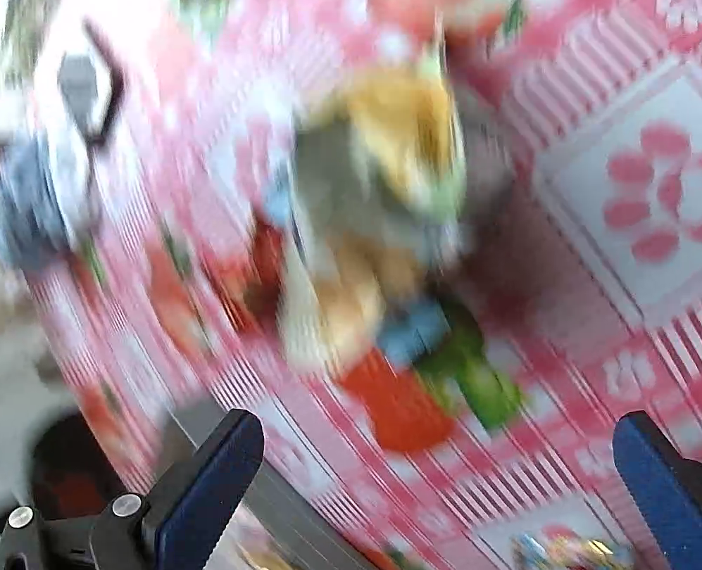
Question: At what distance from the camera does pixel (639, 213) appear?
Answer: 124 mm

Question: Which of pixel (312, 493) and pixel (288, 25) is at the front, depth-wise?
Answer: pixel (288, 25)

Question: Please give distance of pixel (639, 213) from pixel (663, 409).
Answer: 79 mm

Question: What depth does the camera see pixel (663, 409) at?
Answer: 132 mm

